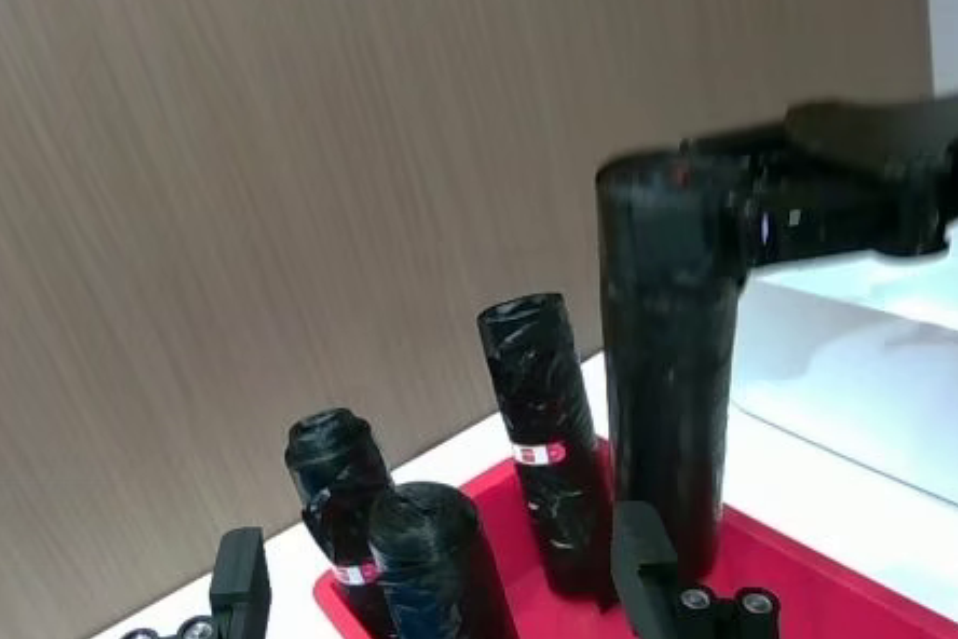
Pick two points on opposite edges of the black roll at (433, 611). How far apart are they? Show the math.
Actual size ~ 4.0 cm
Edges: (395, 624), (500, 590)
Size in pixels = sqrt((500 - 395)**2 + (624 - 590)**2) = 110 px
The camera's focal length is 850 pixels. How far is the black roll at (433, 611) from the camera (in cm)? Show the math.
Depth = focal length * actual size / size in pixels = 850 * 4.0 / 110 = 30.9 cm
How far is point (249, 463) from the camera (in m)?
0.58
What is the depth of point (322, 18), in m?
0.55
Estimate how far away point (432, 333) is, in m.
0.63
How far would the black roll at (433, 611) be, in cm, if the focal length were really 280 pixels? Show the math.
Depth = focal length * actual size / size in pixels = 280 * 4.0 / 110 = 10.2 cm
